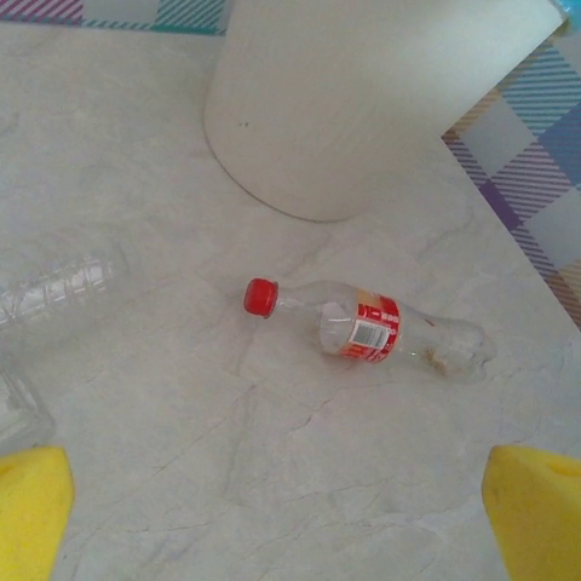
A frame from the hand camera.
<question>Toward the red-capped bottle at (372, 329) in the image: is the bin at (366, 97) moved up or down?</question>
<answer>down</answer>
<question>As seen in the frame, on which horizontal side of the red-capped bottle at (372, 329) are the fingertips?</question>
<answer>left</answer>
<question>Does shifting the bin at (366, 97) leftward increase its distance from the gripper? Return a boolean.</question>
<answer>false</answer>
